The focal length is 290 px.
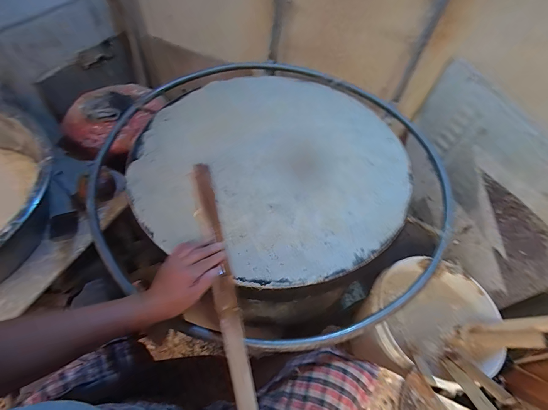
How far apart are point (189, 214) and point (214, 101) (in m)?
0.363

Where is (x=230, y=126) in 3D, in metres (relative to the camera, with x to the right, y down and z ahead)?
(-0.111, -0.200, 0.752)

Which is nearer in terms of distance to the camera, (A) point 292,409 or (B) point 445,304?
(A) point 292,409

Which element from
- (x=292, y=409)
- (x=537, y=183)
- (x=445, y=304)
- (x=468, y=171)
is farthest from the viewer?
(x=468, y=171)

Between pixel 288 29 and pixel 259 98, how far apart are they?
34.4 cm

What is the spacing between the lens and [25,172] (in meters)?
0.801

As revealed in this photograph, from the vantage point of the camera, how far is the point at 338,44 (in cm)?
98.0

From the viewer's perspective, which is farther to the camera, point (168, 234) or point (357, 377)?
point (168, 234)

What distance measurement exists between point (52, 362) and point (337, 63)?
107.1cm

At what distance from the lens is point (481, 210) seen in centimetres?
81.9

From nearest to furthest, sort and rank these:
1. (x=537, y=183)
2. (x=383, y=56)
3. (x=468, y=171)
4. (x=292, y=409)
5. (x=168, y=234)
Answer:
(x=292, y=409), (x=168, y=234), (x=537, y=183), (x=468, y=171), (x=383, y=56)

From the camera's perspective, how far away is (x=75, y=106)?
0.990 m

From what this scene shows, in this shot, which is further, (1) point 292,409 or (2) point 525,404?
(2) point 525,404

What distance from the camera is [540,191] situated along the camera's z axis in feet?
2.209

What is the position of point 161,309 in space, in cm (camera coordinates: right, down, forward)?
(-16.6, 15.4, 43.6)

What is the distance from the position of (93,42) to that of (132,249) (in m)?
0.944

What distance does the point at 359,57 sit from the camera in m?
0.985

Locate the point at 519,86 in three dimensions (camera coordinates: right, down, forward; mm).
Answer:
(692, -336, 832)

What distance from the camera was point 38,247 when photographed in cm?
74.8

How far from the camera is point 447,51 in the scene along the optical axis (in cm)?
82.6

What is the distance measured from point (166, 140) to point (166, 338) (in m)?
0.875

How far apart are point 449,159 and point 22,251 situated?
46.45 inches

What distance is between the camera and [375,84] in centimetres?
101.8
